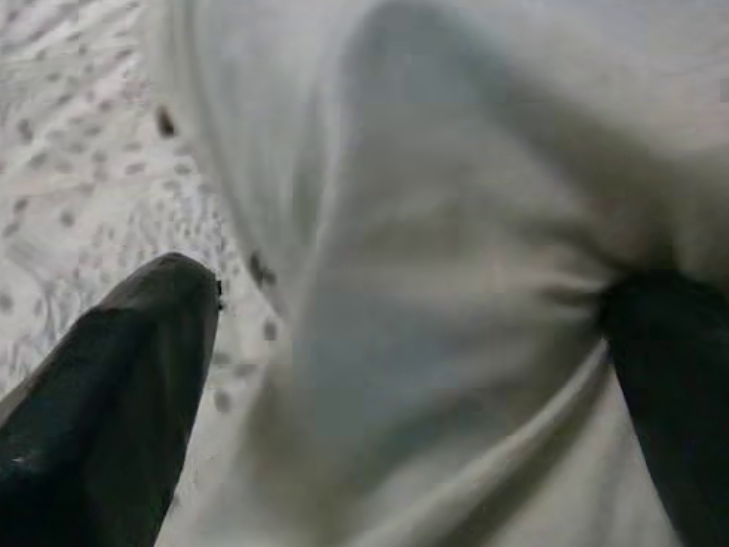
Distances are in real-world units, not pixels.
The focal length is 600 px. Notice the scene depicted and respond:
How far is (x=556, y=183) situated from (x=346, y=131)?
0.106 feet

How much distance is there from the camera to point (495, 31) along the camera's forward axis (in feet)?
0.272

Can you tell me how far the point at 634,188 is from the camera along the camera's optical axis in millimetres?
83

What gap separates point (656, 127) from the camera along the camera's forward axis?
0.255 feet

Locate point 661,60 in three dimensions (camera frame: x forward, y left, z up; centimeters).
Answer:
(7.8, -3.8, 2.8)

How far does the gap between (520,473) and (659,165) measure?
0.173ft

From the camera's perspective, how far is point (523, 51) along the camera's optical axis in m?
0.082

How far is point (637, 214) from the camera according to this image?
0.282 ft

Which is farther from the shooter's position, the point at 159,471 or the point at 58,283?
the point at 58,283

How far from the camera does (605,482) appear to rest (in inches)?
3.88

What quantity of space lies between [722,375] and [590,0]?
0.052 m

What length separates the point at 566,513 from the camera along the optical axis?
0.325ft

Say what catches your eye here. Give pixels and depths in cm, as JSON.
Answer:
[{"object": "bunched pillow", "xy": [455, 253], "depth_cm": 9.5}]

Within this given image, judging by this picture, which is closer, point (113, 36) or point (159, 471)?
point (159, 471)

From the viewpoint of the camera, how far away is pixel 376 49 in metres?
0.090

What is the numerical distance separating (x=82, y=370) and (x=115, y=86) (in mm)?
281

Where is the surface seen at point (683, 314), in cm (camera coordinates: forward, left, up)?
(8.3, -4.4, -0.6)
